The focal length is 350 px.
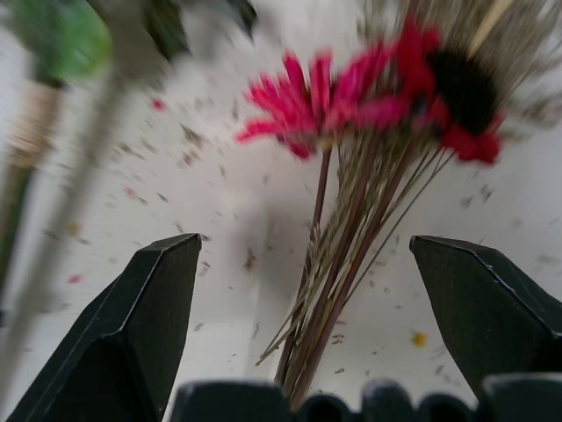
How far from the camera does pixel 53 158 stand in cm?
13.3

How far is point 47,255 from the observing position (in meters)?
0.130

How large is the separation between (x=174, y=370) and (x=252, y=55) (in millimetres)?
120

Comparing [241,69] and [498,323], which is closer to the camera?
[498,323]

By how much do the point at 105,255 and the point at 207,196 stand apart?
44mm

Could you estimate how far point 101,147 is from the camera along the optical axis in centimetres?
13.5

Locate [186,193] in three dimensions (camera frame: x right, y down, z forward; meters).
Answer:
(-0.035, -0.007, 0.136)

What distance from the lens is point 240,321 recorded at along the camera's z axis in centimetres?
13.1

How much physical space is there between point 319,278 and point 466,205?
66 millimetres

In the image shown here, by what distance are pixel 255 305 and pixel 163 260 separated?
2.52 inches

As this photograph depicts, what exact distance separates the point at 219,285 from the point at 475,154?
0.103 metres

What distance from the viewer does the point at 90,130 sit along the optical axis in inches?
5.30

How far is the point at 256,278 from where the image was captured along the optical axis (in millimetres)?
134

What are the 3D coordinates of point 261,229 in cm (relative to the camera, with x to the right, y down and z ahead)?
(-0.6, 0.7, 13.6)

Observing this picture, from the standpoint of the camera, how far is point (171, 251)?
8.1 cm

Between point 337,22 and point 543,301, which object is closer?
point 543,301

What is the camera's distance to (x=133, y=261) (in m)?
0.074

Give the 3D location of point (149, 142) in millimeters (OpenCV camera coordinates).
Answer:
(-50, -27, 137)

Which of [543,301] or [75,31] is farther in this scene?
[75,31]

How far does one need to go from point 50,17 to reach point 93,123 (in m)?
0.037

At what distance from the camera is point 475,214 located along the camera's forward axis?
13.7cm
